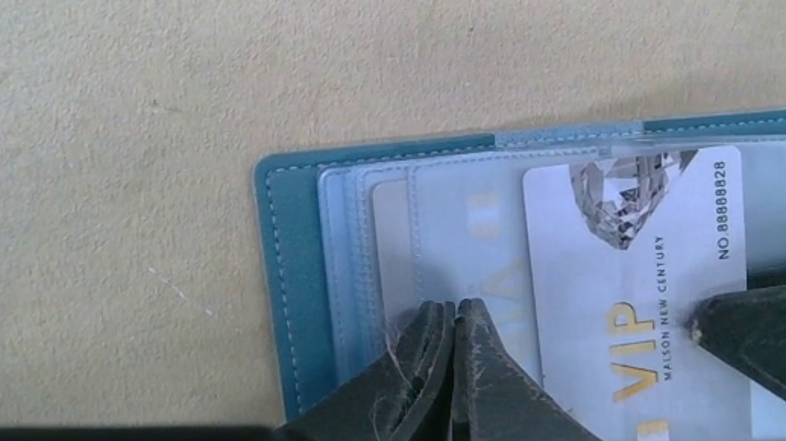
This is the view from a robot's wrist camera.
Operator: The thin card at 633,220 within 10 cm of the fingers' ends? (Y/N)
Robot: Y
